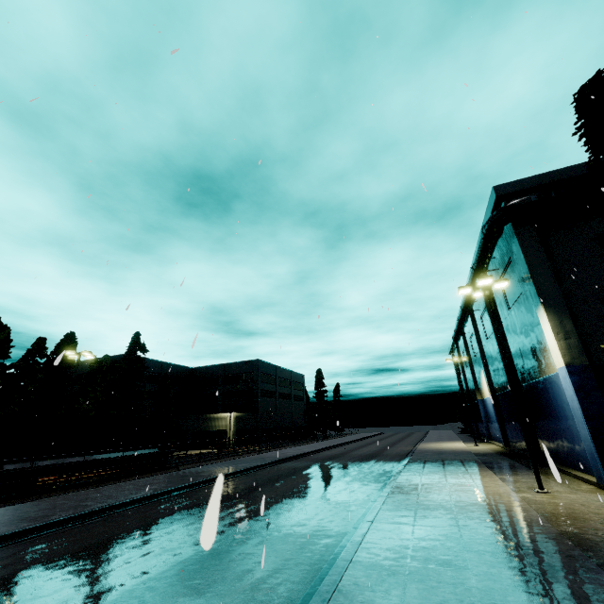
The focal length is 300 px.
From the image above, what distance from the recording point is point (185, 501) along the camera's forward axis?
48.9 feet

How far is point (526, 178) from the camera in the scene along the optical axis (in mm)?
17578

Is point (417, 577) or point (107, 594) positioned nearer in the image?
point (417, 577)

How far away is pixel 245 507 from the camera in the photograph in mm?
13320

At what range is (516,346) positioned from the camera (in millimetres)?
22484

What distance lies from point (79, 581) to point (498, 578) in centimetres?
944

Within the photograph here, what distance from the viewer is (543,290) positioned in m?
15.9

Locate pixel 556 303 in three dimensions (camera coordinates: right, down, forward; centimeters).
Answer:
(1308, 7, 1553)

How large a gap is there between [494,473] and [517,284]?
12021 millimetres

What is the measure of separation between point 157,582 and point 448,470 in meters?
17.3

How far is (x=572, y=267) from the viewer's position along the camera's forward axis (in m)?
16.2

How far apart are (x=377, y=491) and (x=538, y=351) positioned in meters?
13.1

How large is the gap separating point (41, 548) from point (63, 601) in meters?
4.60

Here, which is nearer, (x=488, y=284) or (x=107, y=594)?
(x=107, y=594)

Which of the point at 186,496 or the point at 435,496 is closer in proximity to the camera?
the point at 435,496

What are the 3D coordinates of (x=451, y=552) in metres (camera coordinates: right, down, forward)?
(3.60, 6.03, 7.27)

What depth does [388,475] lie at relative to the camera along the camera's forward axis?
63.8 feet

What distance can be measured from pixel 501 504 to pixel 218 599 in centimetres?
1025

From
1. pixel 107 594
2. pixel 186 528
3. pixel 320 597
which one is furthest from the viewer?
pixel 186 528

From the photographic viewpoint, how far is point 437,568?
21.4ft

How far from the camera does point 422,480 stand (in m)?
15.8

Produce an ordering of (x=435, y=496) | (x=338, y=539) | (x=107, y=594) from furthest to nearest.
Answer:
(x=435, y=496)
(x=338, y=539)
(x=107, y=594)

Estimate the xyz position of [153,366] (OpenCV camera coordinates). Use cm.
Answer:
(-2719, 1183, 5525)
